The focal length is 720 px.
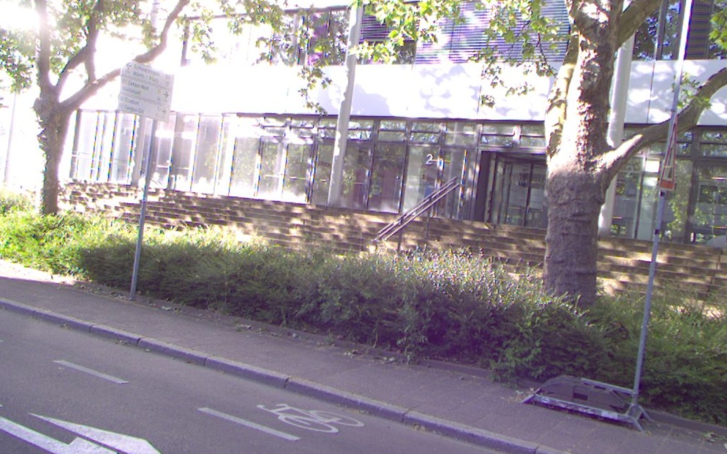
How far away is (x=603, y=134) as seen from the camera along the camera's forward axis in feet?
28.8

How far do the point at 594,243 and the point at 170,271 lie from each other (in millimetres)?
6432

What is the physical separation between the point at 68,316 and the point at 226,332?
2.08 meters

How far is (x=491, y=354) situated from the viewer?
27.9ft

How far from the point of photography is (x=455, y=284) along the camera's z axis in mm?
9028

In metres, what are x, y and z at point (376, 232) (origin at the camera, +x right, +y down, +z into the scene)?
(0.33, 0.14, 18.30)

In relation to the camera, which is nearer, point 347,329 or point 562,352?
point 562,352

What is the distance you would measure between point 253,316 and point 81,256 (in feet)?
12.3

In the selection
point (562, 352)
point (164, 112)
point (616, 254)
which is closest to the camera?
point (562, 352)

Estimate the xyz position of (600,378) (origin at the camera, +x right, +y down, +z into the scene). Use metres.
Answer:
(2.57, 1.59, 7.88)

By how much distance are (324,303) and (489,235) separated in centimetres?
861

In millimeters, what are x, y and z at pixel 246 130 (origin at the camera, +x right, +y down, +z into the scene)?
(-4600, -3661, 28364)

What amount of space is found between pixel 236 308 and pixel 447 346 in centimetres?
337

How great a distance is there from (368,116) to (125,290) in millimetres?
14219

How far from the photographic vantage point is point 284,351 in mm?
8858

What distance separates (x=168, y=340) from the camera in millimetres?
8714

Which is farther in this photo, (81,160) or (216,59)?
(81,160)

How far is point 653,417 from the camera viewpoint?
7433 mm

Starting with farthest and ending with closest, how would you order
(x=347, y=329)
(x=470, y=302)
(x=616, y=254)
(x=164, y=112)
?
(x=616, y=254) → (x=164, y=112) → (x=347, y=329) → (x=470, y=302)

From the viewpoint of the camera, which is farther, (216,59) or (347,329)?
(216,59)

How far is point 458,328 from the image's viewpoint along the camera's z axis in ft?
29.1

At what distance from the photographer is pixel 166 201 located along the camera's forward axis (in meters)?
22.6

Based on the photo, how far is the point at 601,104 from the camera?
8.72 m
